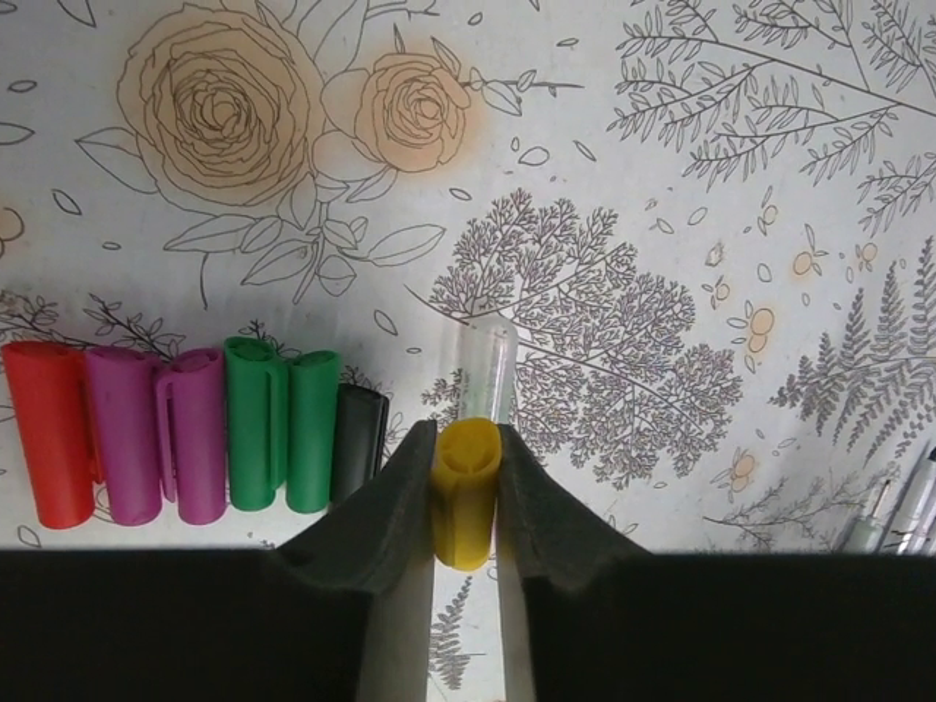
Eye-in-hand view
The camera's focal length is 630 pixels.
the magenta cap at (189, 383) horizontal offset from tool tip ... 60 millimetres left
the green pen cap at (258, 372) left or right of hand ... left
the green pen cap at (258, 372) ahead of fingertips along the approach axis ... 6 millimetres
range to the yellow cap at (464, 464) from gripper tips ... 38 millimetres
